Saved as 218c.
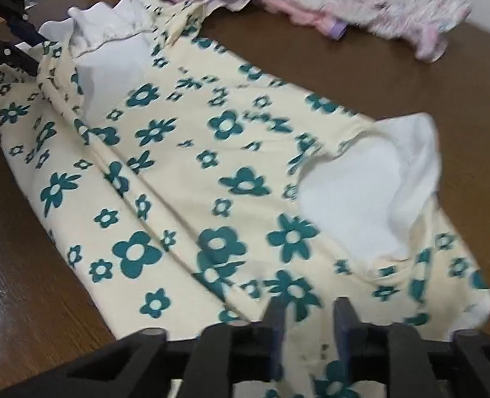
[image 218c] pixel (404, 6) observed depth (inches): 17.4
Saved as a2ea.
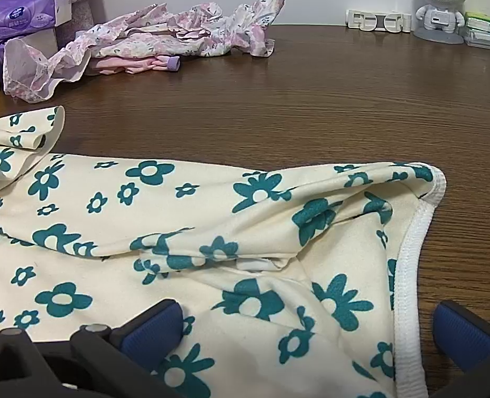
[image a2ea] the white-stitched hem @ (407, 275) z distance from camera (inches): 6.2
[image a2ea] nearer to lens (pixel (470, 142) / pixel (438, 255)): pixel (438, 255)
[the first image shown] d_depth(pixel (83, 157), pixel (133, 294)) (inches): 2.5
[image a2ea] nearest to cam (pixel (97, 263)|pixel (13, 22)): pixel (97, 263)
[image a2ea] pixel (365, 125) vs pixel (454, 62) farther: pixel (454, 62)
